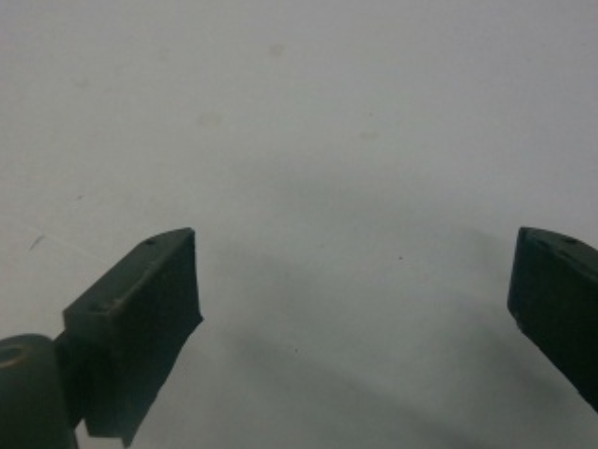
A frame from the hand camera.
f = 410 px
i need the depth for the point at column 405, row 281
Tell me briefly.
Estimated at 116 millimetres.

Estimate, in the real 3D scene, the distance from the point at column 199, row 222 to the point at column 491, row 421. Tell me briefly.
98 millimetres

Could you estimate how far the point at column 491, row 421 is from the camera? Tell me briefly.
About 96 millimetres from the camera.

